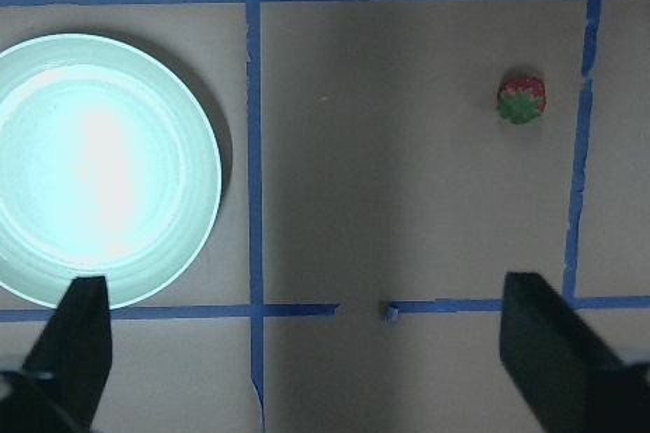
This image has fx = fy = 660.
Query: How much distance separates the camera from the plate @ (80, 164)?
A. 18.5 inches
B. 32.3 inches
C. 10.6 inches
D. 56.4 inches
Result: A
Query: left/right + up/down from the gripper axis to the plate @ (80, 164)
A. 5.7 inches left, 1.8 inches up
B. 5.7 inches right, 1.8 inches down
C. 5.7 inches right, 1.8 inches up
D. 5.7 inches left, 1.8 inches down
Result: D
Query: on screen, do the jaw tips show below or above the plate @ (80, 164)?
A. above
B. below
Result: B
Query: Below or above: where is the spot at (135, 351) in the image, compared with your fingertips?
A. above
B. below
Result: B
